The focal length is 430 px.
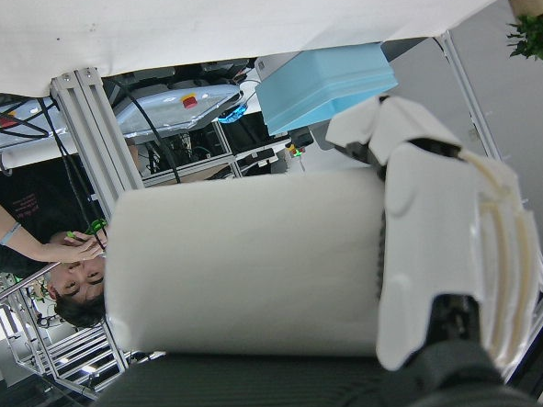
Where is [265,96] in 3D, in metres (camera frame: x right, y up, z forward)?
(-0.014, 0.271, 1.077)

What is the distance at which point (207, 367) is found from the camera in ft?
0.383

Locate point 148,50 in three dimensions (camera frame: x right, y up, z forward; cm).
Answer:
(-18.3, 22.8, 63.3)

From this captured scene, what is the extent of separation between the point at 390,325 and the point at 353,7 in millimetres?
765

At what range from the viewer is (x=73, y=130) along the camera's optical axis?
629 mm

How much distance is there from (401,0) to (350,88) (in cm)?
21.4

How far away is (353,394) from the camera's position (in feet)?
0.339

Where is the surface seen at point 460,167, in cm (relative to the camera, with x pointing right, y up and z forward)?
(4.2, 0.8, 9.6)

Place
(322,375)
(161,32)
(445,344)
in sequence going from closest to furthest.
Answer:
(445,344), (322,375), (161,32)

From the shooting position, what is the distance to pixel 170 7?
0.544 meters

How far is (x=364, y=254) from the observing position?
0.111m

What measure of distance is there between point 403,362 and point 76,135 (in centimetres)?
64.0

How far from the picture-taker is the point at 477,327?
8.9cm

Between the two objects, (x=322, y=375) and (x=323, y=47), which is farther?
(x=323, y=47)

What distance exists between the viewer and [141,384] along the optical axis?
4.38 inches

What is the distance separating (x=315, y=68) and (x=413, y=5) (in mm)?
227

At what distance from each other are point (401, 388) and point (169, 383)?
5.8 centimetres

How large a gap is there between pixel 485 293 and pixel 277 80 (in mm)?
987

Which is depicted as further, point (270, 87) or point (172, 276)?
point (270, 87)

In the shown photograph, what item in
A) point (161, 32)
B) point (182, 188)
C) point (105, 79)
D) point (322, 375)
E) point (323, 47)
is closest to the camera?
point (322, 375)

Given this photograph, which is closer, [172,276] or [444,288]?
[444,288]

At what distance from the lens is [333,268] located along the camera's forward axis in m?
0.110

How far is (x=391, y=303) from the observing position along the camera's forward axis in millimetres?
93
